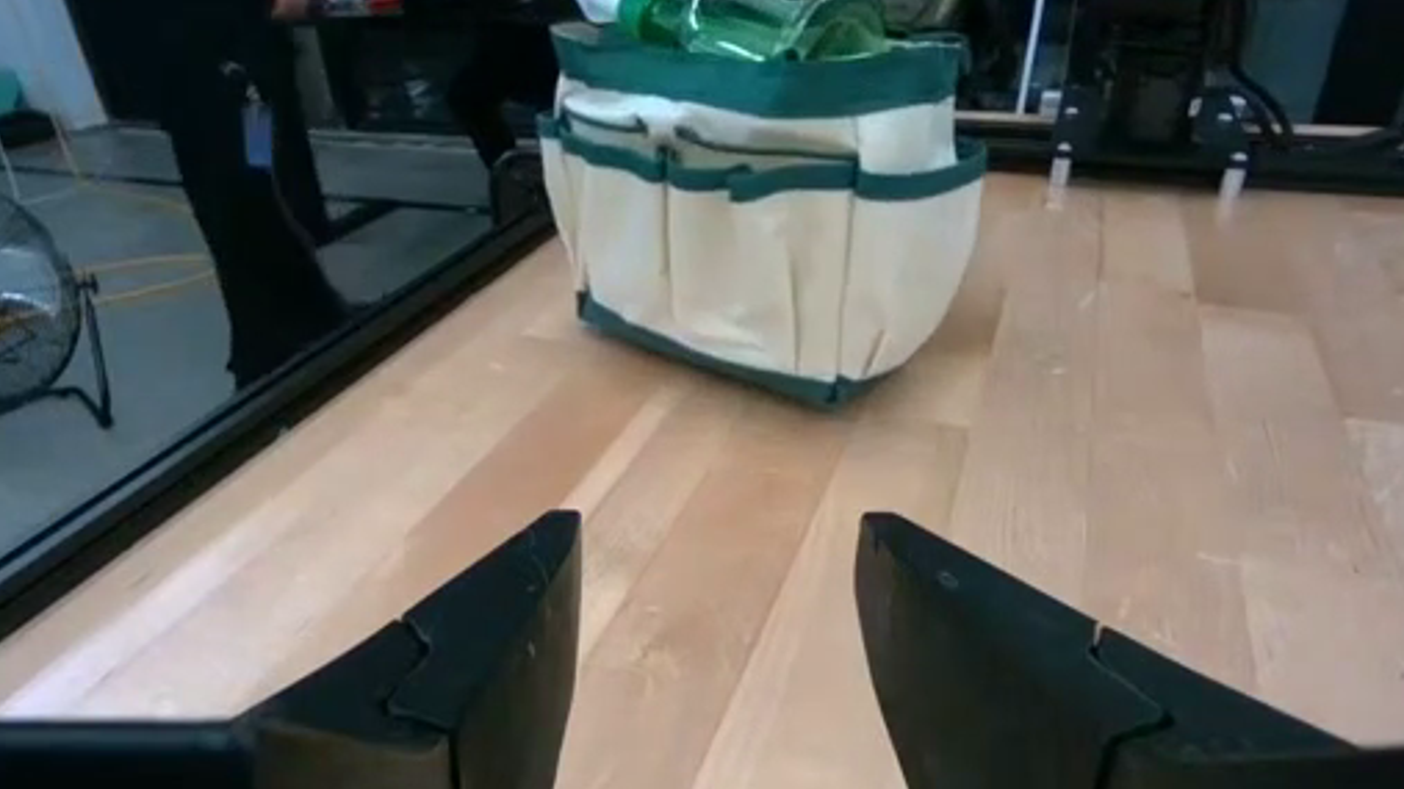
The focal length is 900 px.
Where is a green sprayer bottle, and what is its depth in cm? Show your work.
Position in the image: (776, 6)
Opposite edges: (621, 4), (879, 4)
Span in the image = 879 - 621 = 258 px
Actual span ≈ 10.9 cm
Distance = focal length * actual span / span in the image = 900 * 10.9 / 258 = 38.0 cm
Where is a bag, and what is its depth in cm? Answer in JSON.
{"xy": [765, 186], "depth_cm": 34.8}
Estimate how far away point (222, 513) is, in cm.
34.6
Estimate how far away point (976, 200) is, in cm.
37.2
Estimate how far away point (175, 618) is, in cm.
29.8
